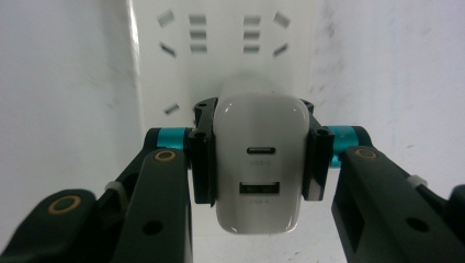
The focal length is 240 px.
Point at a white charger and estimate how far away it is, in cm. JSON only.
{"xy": [262, 117], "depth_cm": 8.2}
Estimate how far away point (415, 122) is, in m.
0.164
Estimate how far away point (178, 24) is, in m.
0.110
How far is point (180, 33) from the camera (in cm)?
11.2
